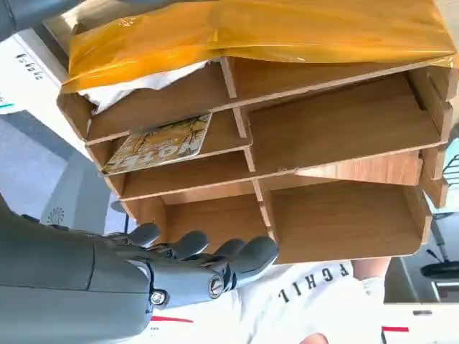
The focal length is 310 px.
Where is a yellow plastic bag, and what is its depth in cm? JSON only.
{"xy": [254, 31], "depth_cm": 15.0}
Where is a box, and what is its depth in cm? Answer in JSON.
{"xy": [346, 214], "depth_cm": 23.4}
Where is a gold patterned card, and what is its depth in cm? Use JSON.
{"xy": [159, 144], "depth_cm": 16.1}
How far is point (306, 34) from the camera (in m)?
0.145
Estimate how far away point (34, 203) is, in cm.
248.5
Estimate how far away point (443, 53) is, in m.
0.135
